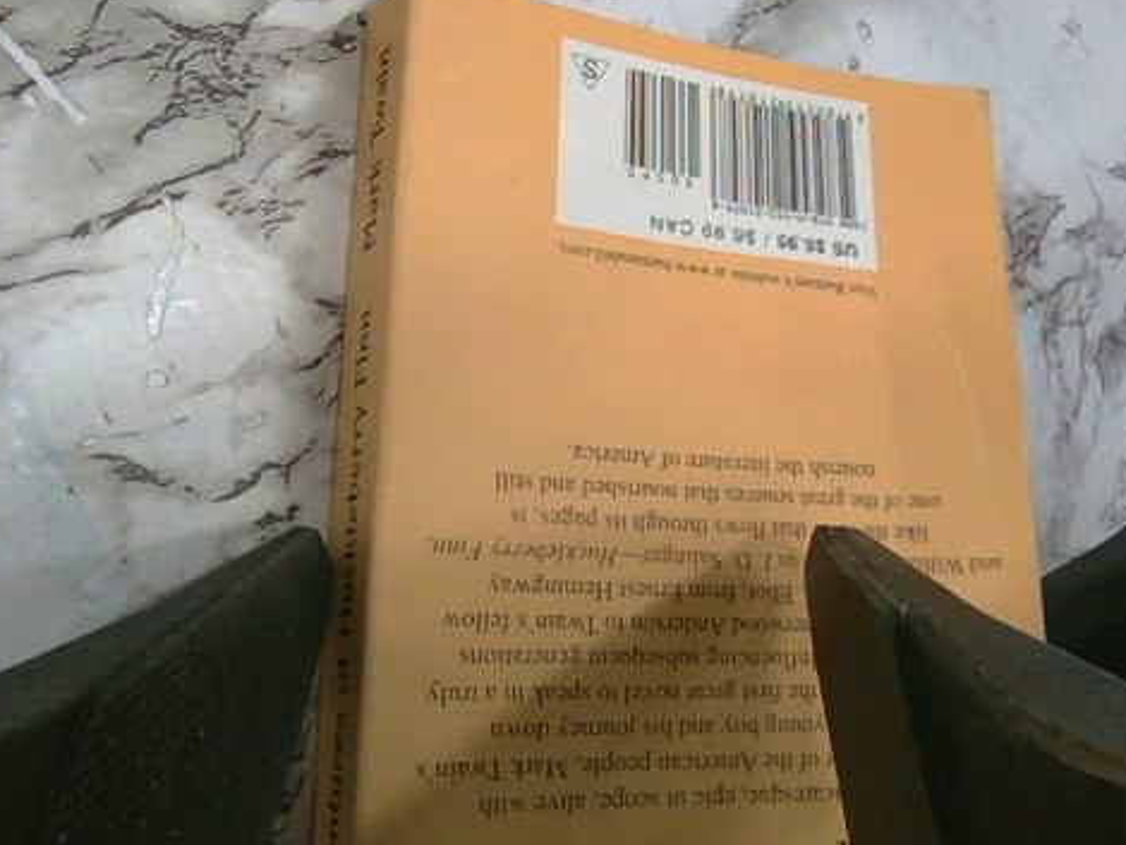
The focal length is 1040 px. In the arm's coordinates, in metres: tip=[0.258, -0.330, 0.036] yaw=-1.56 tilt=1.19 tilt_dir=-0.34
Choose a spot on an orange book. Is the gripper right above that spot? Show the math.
Orange book: at (679, 324)
Spot straight below the gripper: (565, 548)
Error right in the image ≈ 0.016 m
Error up in the image ≈ 0.035 m
Image right, in the arm's axes = (cos(yaw), sin(yaw)) = (cos(-1.56), sin(-1.56)) = (0.011, -1.000)
Image up, in the arm's axes = (-sin(yaw), cos(yaw)) = (1.000, 0.011)
Move = error right × image right + error up × image up = 0.016 × (0.011, -1.000) + 0.035 × (1.000, 0.011) = (0.035, -0.016) m
Goal = tip + move = (0.258, -0.330) + (0.035, -0.016) = (0.293, -0.346) m
Distance to move = √(0.035² + (-0.016)²) = 0.038 m
Lined up (within 0.02 m)? 0.038 ≥ 0.02, so no
